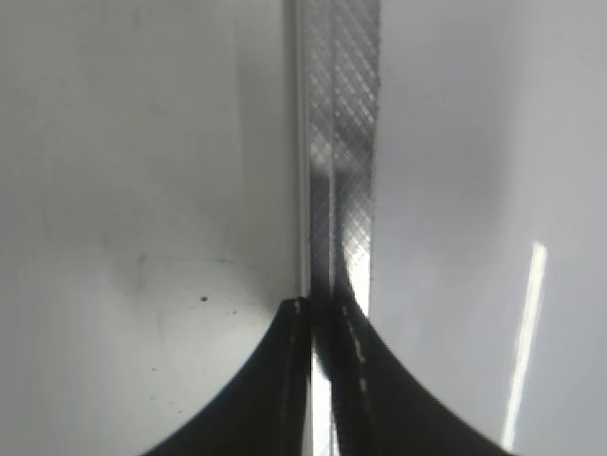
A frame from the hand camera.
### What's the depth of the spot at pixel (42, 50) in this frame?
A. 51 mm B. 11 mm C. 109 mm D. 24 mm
C

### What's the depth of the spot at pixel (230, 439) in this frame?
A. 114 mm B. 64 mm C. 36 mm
B

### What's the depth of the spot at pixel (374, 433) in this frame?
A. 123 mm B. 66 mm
B

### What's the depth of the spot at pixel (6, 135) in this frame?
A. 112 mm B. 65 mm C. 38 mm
A

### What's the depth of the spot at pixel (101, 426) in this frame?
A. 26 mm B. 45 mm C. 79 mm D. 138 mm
D

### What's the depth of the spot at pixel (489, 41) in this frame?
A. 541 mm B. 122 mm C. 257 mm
B

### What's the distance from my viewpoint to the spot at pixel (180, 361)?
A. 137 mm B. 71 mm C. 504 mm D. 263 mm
A

